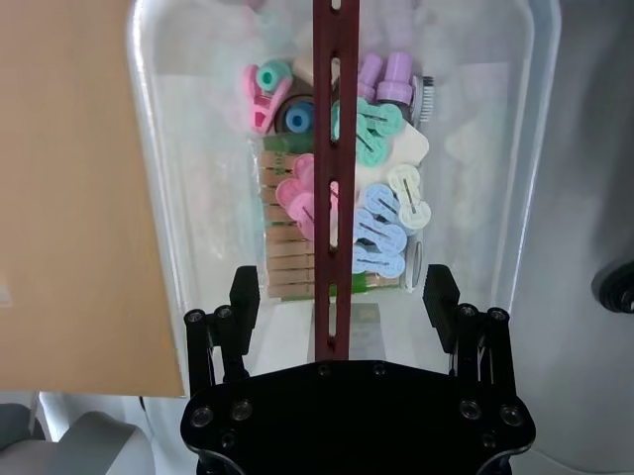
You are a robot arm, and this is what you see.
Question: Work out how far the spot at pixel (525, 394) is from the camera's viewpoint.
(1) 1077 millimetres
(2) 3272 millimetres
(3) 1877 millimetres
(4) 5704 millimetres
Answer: 1

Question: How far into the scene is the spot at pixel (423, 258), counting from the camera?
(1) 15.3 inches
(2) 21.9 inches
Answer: 1

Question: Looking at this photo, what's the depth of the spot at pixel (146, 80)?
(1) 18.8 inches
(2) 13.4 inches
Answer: 2

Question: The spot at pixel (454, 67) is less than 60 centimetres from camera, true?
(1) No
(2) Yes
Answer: 2

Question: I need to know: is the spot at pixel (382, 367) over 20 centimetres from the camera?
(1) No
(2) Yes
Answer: 1

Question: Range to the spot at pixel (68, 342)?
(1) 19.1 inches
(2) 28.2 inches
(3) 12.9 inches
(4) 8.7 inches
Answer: 1

